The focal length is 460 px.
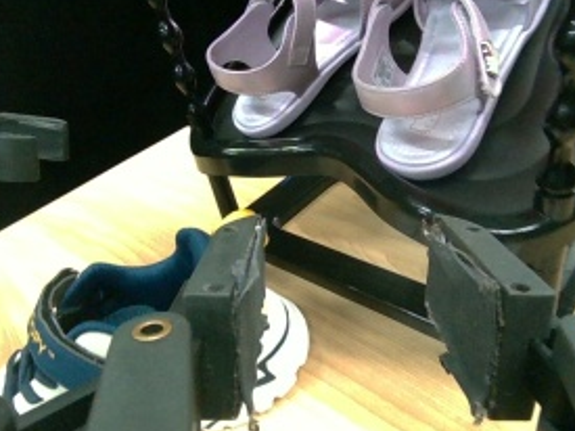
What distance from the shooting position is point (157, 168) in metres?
0.556

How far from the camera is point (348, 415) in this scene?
0.248m

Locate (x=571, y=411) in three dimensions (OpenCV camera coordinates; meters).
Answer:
(0.040, 0.028, 0.062)

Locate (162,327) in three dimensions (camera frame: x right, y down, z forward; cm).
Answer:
(-1.9, 1.7, 7.1)

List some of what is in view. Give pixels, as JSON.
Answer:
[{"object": "lilac sandals", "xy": [352, 47]}]

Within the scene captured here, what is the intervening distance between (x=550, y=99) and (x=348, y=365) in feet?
0.606

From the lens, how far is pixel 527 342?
0.236ft

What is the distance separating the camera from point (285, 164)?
11.23 inches

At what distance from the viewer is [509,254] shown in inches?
3.31

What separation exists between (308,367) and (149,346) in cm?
22.9

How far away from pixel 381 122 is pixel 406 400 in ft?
0.523

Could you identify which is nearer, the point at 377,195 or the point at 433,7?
the point at 377,195

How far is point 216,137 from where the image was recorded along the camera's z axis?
0.332m

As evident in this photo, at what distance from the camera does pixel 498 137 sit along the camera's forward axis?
0.225 metres

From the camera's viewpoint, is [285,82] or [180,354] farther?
[285,82]

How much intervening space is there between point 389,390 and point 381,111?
0.155 meters

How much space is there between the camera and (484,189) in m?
0.210

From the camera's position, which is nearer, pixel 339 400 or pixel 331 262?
pixel 339 400
